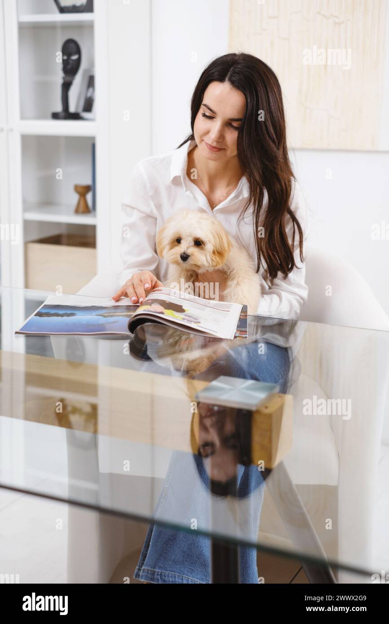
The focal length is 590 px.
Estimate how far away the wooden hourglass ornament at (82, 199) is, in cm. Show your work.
Edge pixels: (82, 184), (82, 214)
True size ≈ 14.0 cm
Apparent size = 214 - 184 = 30 px
Depth = focal length × true size / apparent size = 590 × 14.0 / 30 = 275.3 cm
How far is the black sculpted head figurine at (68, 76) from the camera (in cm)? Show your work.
Edge pixels: (67, 39), (65, 120)
True size ≈ 36.4 cm
Apparent size = √((67 - 65)² + (120 - 39)²) = 81 px
Depth = focal length × true size / apparent size = 590 × 36.4 / 81 = 265.1 cm
